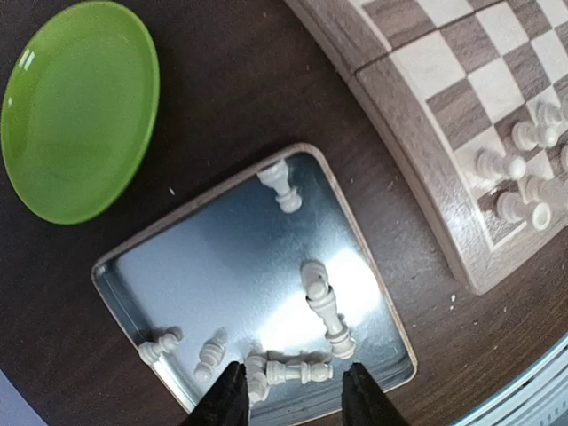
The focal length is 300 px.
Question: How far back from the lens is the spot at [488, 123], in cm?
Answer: 13.0 cm

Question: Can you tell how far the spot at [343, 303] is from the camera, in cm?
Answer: 17.6 cm

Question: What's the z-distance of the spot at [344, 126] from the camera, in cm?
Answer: 15.9 cm

